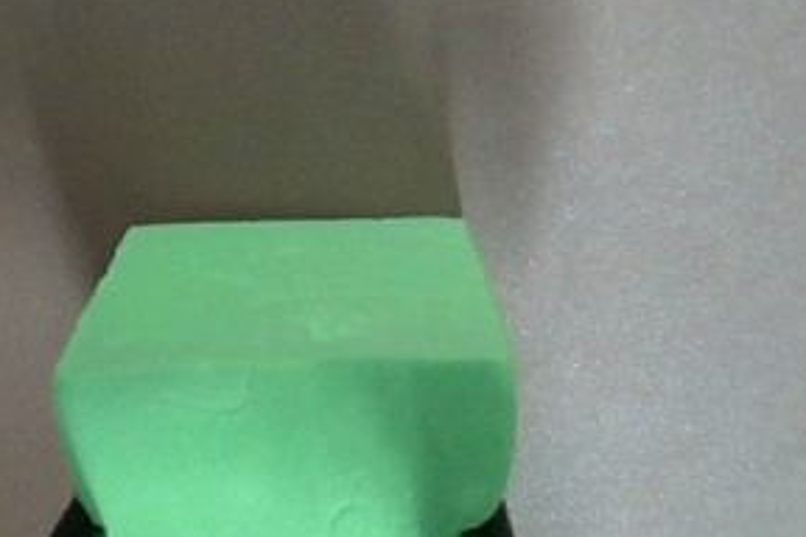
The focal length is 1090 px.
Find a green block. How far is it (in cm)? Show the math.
Position in the image: (289, 401)
Edges: (78, 494), (504, 485)
Apparent span = sqrt((504 - 78)**2 + (494 - 485)**2) = 426 px
Actual span ~ 5.4 cm
Distance = focal length * actual span / apparent span = 1090 * 5.4 / 426 = 13.8 cm
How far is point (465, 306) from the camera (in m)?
0.149
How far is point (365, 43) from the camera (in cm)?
18.5
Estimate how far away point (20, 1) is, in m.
0.186
